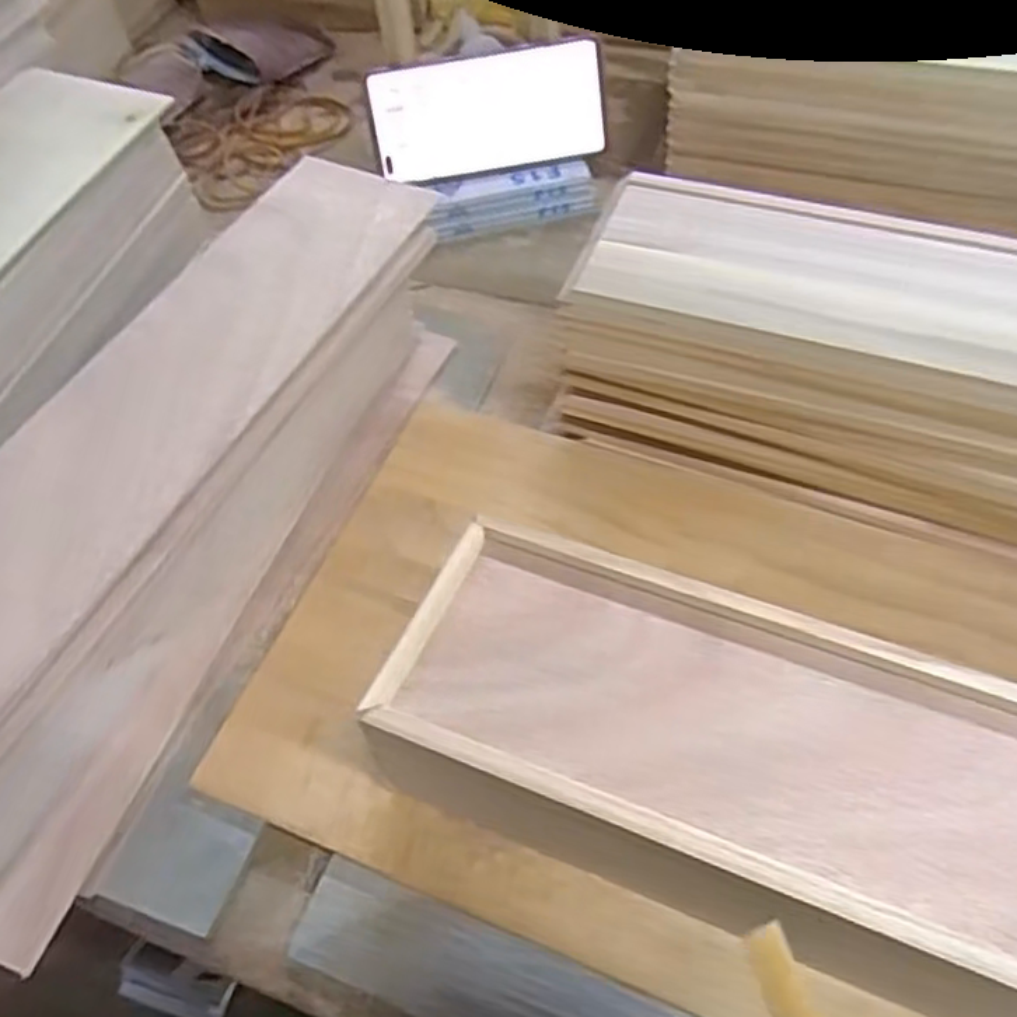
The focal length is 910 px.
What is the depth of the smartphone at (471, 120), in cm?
62.4
